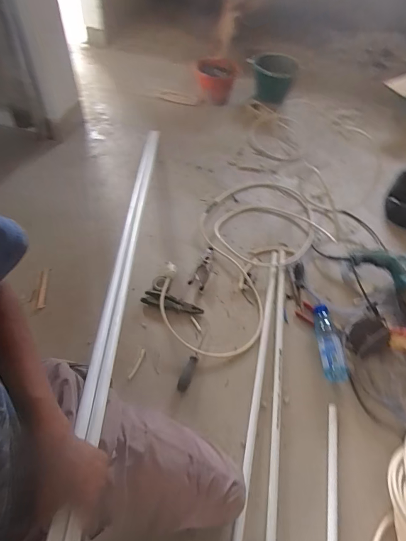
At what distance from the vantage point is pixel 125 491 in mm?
540

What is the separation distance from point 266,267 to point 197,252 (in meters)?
0.23

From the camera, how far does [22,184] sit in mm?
1254

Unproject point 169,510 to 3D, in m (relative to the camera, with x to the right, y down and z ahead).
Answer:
(-0.057, 0.413, 0.566)

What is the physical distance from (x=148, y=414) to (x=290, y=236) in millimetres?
829

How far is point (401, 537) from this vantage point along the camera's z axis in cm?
65.1

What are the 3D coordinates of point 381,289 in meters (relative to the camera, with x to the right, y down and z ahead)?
(0.583, 0.063, 1.077)

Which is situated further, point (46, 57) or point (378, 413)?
point (46, 57)

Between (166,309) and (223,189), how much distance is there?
0.59 meters

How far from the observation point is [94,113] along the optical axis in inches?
60.67

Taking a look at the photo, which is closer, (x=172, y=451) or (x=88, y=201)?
(x=172, y=451)

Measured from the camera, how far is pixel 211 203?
126.9 centimetres

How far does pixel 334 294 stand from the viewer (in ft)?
3.54

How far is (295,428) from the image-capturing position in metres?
0.89

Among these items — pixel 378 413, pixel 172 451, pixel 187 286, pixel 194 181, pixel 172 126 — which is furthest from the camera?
pixel 172 126

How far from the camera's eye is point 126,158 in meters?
1.38

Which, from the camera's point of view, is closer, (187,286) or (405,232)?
(187,286)

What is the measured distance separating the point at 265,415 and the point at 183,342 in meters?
0.28

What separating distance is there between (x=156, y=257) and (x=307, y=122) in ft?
3.47

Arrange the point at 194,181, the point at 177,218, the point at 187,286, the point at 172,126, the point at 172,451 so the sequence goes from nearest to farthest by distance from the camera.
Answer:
the point at 172,451
the point at 187,286
the point at 177,218
the point at 194,181
the point at 172,126

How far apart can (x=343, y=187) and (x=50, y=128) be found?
4.128 feet

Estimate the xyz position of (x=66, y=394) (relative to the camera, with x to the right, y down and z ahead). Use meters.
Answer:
(-0.218, 0.198, 0.525)

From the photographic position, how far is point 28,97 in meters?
1.32
